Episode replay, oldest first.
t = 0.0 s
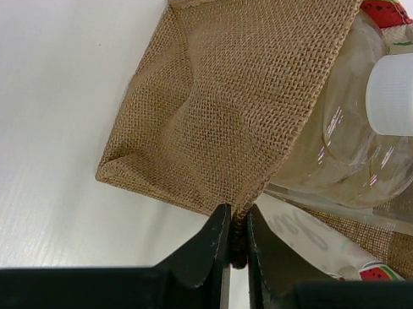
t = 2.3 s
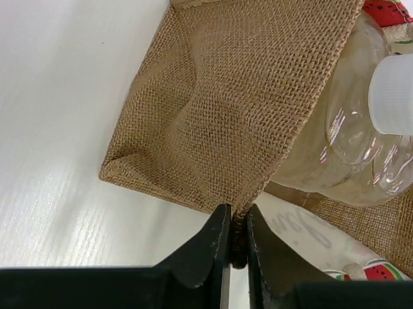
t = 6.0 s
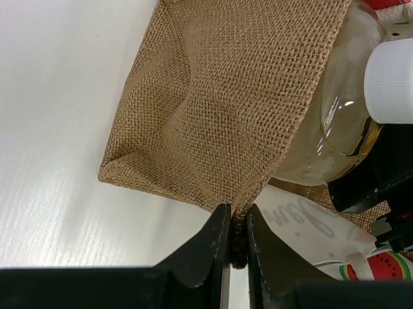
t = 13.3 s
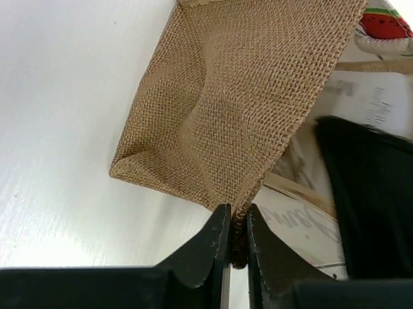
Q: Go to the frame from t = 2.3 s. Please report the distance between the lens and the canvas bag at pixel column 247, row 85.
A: The depth is 14.2 cm.
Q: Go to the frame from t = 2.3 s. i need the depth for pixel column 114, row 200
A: That's 23.3 cm.
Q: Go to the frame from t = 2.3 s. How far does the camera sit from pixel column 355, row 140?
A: Somewhere near 13.4 cm.
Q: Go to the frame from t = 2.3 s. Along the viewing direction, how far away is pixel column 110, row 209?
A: Looks like 23.2 cm.
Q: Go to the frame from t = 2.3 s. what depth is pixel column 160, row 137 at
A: About 20.4 cm.
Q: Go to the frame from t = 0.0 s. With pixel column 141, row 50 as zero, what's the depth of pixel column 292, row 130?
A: Just about -11.5 cm.
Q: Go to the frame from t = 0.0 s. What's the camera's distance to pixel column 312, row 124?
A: Approximately 13.0 cm.
